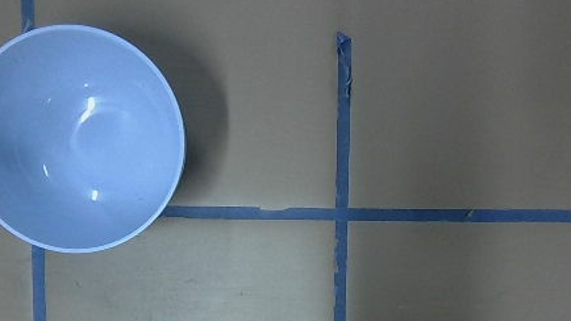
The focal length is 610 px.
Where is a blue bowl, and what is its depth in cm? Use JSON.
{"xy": [71, 128], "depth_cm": 45.6}
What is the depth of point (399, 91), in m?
0.464
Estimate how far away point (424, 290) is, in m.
0.481
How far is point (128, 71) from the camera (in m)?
0.424
